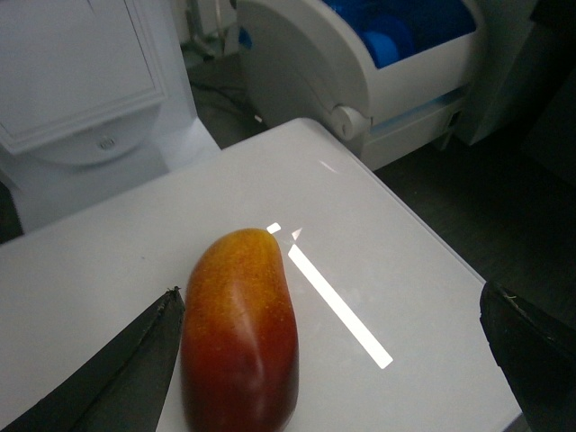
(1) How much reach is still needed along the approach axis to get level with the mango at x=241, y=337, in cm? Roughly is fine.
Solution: 4 centimeters.
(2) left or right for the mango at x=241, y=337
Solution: Left, no doubt.
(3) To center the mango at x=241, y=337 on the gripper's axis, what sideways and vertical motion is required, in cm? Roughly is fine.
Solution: Go 3 centimeters left and 6 centimeters down.
